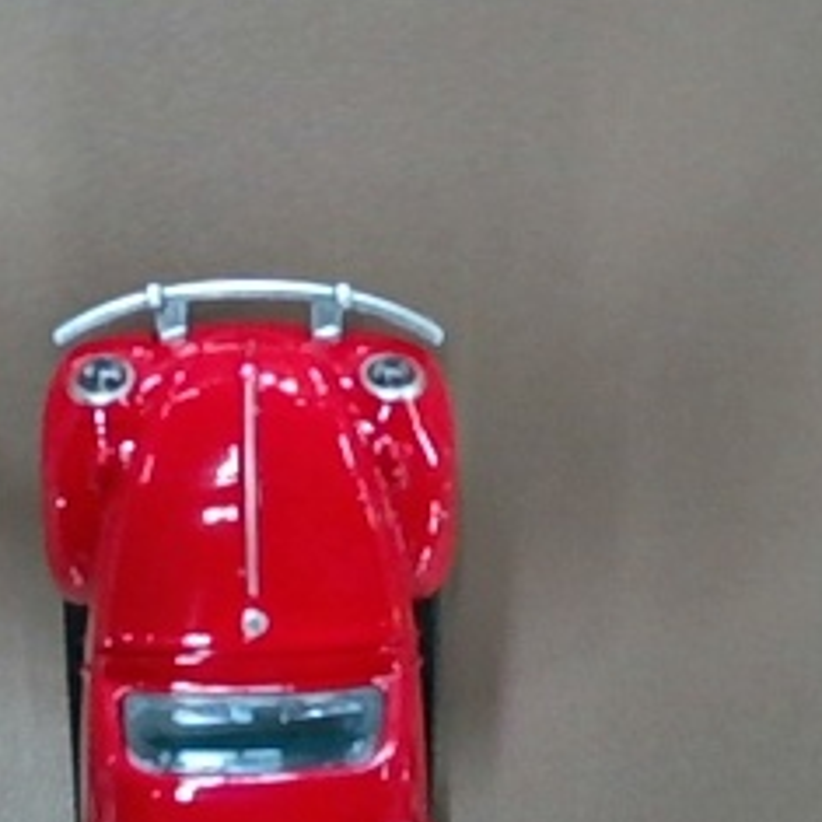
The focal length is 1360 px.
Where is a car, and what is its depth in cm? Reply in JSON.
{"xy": [246, 449], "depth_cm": 13.9}
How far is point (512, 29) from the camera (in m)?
0.160
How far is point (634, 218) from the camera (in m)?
0.166
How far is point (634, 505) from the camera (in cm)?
17.3
